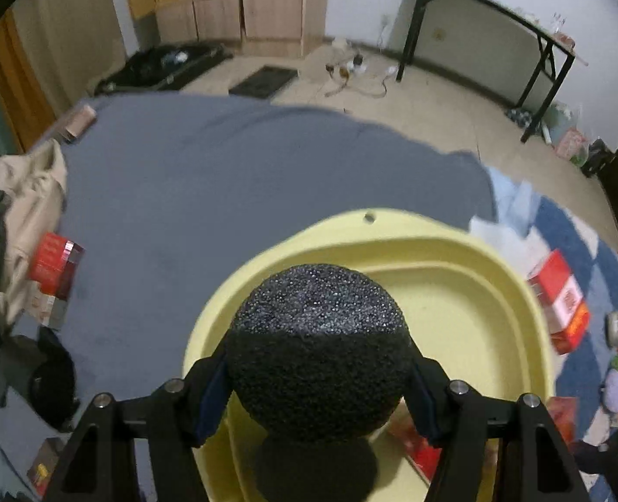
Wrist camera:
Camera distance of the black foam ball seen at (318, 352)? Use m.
around 0.082 metres
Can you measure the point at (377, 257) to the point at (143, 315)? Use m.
around 0.175 metres
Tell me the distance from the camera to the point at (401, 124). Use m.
around 1.002 metres
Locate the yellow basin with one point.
(483, 292)
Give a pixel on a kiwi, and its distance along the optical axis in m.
I can't answer that: there isn't a kiwi in the photo.
